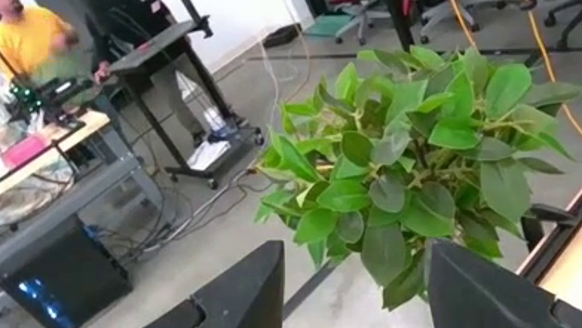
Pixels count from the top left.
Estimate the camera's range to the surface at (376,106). about 34.0 centimetres
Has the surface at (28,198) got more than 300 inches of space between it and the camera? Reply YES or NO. NO
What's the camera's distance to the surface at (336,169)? about 31.9 centimetres
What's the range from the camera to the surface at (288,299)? about 255.0 centimetres
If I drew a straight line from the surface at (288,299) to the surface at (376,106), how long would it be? about 233.9 centimetres
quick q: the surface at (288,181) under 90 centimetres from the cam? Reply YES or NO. YES
